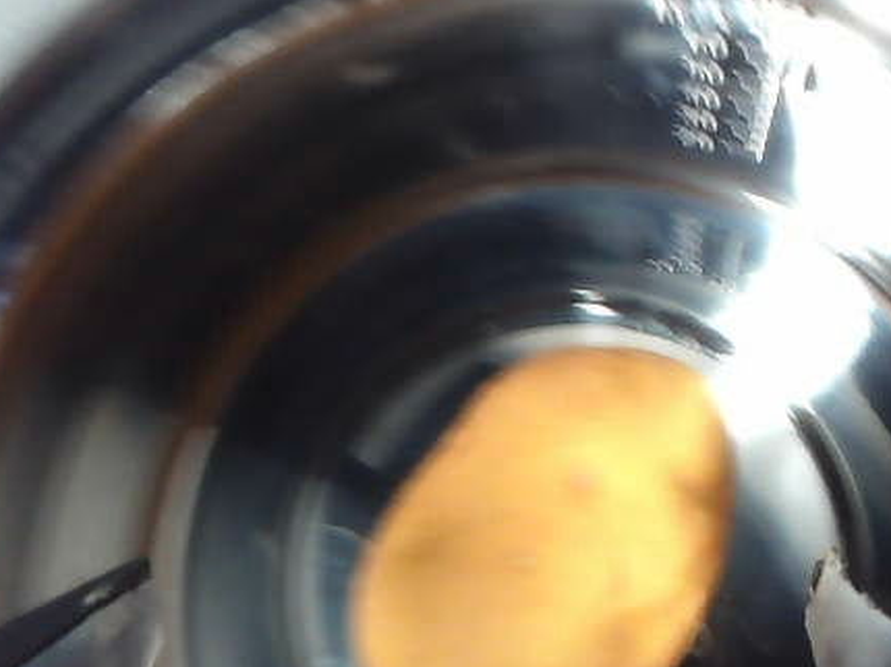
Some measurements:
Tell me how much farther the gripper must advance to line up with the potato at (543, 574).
1.7 cm
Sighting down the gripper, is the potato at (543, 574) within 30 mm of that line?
yes
